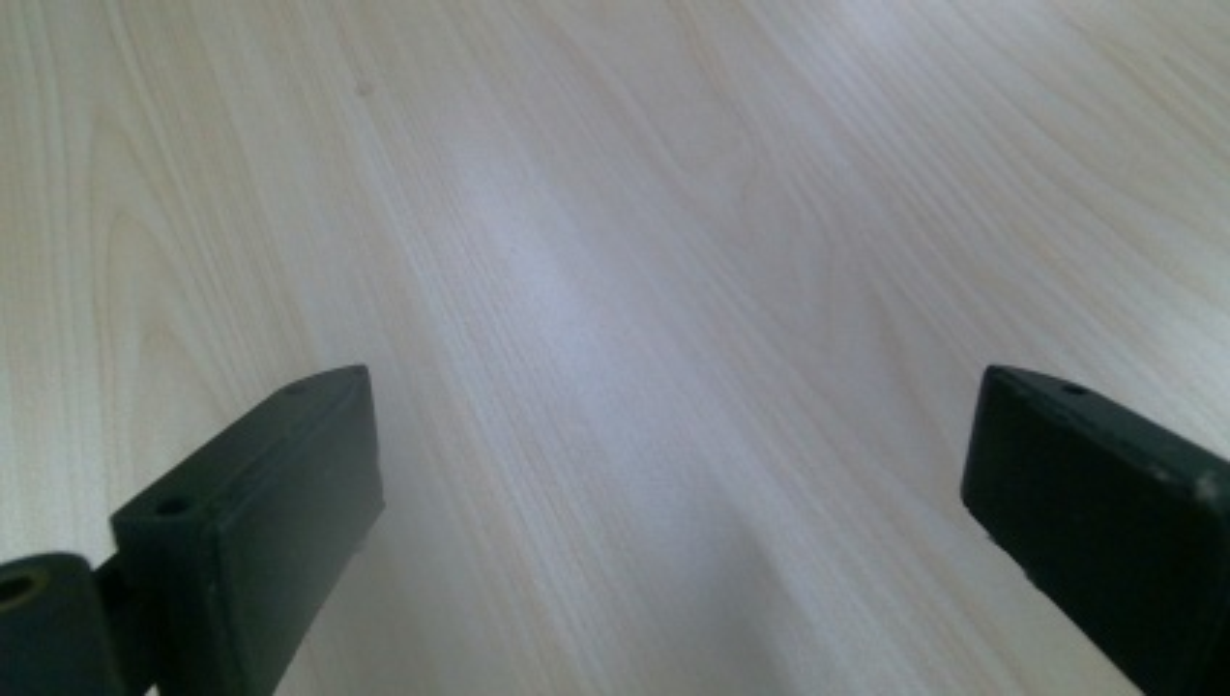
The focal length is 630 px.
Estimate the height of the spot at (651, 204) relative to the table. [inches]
0.0 in

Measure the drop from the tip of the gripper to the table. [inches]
2.2 in

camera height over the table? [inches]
6.3 in

